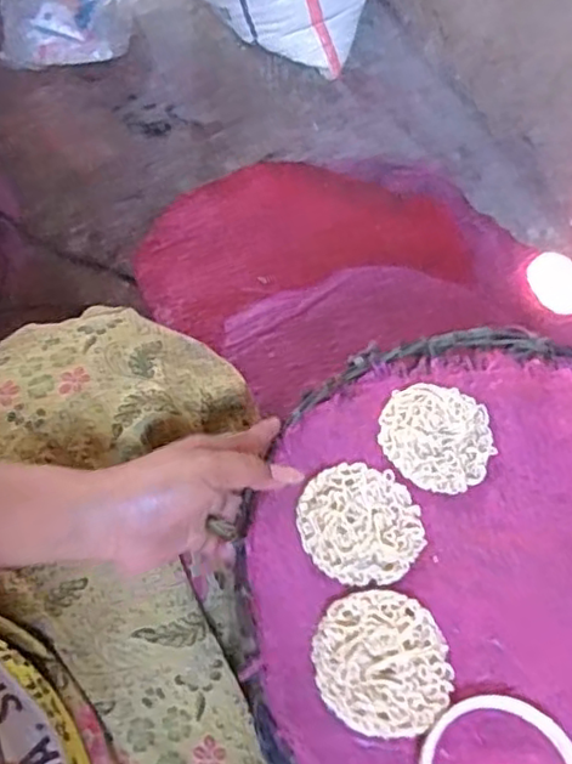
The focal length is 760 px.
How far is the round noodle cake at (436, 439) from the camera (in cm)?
50.6
